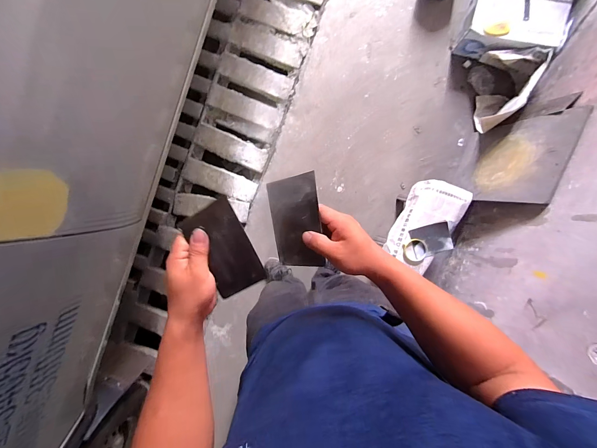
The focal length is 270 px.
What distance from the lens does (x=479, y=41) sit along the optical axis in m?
1.145

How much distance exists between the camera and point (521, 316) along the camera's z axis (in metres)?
0.788

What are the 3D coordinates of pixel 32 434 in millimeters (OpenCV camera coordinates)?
(-661, 522, 681)

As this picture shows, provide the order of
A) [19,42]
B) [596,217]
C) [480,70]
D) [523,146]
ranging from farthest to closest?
[480,70] → [523,146] → [596,217] → [19,42]

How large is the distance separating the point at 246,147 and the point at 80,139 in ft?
2.843

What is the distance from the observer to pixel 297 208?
37.7 cm

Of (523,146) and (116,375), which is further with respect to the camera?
(116,375)

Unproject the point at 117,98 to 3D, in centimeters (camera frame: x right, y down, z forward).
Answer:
(-42.0, -29.1, 63.7)

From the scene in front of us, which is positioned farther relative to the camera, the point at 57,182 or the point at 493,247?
the point at 493,247

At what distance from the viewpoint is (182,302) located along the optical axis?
1.108 feet

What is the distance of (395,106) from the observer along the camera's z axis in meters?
1.294

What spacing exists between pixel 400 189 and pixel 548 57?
69.5cm

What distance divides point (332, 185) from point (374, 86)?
1.661ft

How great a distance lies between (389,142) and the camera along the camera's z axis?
129.3cm

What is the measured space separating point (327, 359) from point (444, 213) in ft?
3.028

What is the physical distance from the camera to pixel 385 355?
1.019 ft

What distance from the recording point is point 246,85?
135.5 cm

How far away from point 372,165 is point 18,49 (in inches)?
46.58

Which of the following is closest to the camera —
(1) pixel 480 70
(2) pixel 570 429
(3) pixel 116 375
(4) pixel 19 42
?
(2) pixel 570 429

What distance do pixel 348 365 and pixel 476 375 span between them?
0.543 feet

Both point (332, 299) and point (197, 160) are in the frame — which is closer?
point (332, 299)

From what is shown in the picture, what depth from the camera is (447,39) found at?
1273 millimetres

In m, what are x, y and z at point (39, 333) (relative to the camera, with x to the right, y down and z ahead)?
(-0.548, 0.232, 0.580)
